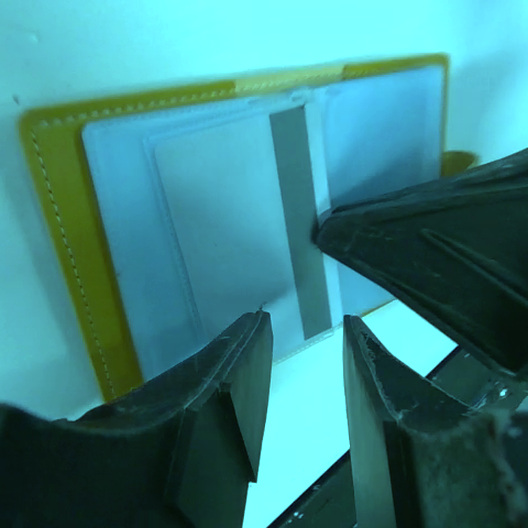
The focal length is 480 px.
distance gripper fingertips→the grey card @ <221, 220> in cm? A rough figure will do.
4 centimeters
